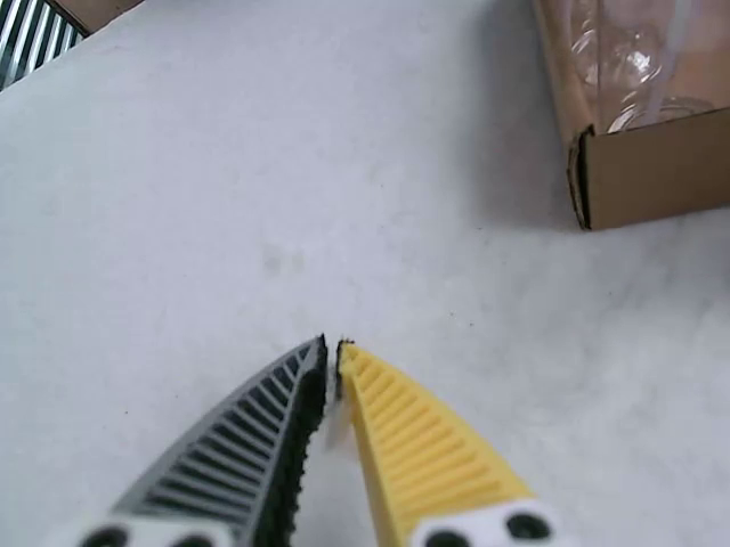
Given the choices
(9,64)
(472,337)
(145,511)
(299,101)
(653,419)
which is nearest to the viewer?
(145,511)

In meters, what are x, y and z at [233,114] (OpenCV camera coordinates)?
(-0.075, -0.092, 0.294)

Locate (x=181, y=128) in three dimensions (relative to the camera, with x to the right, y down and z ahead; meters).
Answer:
(-0.110, -0.089, 0.309)

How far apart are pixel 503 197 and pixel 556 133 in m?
0.03

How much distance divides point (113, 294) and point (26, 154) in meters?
0.20

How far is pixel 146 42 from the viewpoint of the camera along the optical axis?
0.38 meters

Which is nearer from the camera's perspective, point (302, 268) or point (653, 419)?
point (653, 419)

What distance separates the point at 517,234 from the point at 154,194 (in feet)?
0.67

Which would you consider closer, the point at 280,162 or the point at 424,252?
the point at 424,252

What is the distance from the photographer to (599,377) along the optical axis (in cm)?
15.5

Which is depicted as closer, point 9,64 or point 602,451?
point 602,451

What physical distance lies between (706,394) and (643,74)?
0.374 feet

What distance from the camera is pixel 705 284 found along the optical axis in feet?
0.51

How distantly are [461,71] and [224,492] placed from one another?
210mm

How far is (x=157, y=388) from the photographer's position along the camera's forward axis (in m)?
0.22

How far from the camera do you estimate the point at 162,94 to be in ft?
1.10

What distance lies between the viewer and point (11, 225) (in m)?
0.34

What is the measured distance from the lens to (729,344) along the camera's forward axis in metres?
0.14

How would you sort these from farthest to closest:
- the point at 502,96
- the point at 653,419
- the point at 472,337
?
the point at 502,96 → the point at 472,337 → the point at 653,419

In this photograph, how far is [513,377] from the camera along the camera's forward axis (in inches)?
6.47

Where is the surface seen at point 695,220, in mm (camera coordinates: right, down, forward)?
(105, -18, 164)

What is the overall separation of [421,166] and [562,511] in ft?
0.46

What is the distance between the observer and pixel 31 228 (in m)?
0.33
